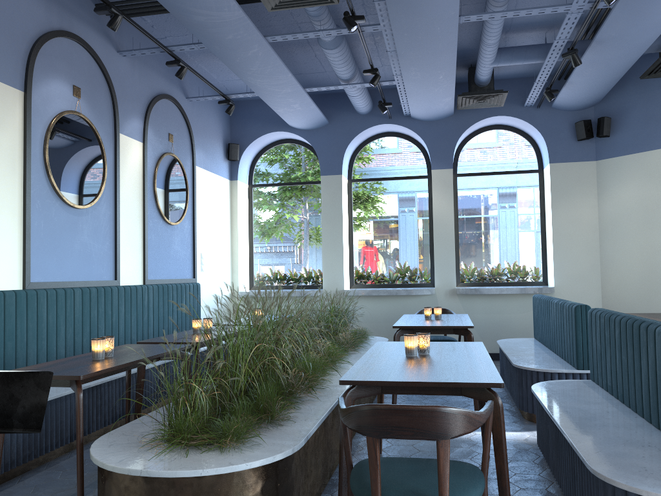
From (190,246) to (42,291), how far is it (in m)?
2.85

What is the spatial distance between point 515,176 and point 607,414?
5841mm

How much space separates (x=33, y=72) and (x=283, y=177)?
4.82 m

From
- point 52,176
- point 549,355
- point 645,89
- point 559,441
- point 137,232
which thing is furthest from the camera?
point 645,89

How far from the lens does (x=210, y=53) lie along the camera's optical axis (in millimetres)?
6871

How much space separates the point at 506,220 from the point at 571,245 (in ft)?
3.32

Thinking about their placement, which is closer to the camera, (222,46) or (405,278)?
(222,46)

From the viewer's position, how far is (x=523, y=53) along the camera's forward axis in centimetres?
643

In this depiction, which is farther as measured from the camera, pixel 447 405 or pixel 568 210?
pixel 568 210

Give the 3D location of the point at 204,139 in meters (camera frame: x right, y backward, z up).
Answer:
(-1.72, -7.82, 1.48)

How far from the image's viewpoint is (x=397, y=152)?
8.75 m

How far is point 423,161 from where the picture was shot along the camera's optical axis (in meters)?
8.67

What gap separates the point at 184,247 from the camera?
710 cm

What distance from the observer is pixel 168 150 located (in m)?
6.77

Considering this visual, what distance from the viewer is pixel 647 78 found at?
6.52 m

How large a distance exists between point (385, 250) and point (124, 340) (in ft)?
14.1

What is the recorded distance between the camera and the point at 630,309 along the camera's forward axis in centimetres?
730

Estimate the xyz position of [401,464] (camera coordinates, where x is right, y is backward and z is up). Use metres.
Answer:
(0.27, -2.20, -0.83)

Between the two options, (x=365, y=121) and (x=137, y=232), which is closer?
(x=137, y=232)

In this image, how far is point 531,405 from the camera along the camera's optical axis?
15.0 ft

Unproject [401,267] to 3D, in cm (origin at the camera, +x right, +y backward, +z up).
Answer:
(107, -866, -29)

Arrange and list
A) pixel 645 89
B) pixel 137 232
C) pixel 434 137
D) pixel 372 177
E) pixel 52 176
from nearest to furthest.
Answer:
pixel 52 176 → pixel 137 232 → pixel 645 89 → pixel 434 137 → pixel 372 177

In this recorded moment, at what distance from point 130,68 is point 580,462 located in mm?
5497
